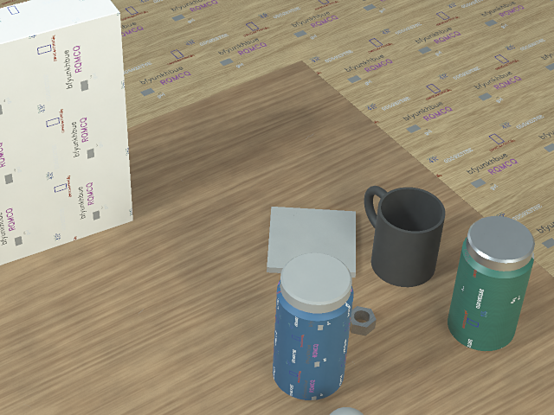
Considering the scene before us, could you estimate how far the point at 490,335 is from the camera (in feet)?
3.888

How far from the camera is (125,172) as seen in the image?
4.180 feet

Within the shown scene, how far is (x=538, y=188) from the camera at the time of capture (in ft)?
7.541

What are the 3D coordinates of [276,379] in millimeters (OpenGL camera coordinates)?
(0, -165, -1157)

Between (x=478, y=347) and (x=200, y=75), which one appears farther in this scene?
(x=200, y=75)

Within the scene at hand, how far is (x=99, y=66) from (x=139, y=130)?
10.89 inches

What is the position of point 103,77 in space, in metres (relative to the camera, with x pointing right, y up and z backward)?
(-0.169, 0.127, -1.178)

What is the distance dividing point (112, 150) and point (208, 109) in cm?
25.2

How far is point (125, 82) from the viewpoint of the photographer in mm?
2492

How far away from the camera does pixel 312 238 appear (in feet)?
4.284

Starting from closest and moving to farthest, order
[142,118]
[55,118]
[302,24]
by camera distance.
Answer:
[55,118]
[142,118]
[302,24]

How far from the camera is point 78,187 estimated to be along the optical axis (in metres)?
1.254

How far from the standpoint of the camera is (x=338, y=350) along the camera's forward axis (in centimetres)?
111.3

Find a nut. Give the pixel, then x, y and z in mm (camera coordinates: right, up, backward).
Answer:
[362, 326], at (85, -119, -1209)

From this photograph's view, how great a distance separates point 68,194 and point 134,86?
1.256 metres

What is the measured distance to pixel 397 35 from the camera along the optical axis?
264.9 cm

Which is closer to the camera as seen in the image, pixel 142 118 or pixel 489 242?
pixel 489 242

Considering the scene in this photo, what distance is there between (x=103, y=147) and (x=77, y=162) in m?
0.030
